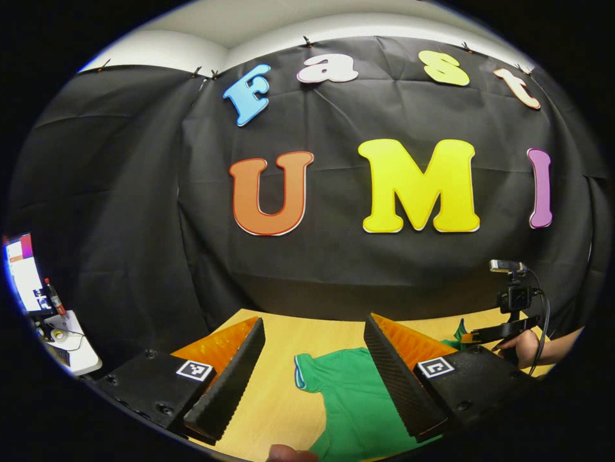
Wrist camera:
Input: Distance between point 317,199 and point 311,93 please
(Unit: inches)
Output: Close to 18.8 in.
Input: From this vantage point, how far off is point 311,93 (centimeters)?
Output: Point 311,93 sits about 60.0 cm away.
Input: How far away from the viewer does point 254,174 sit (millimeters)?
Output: Estimated at 683 mm.
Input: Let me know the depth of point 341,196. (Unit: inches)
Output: The camera is 22.8 in from point 341,196.
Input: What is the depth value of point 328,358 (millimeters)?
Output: Point 328,358 sits about 434 mm away.
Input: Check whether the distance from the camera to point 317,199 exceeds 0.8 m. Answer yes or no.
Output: no
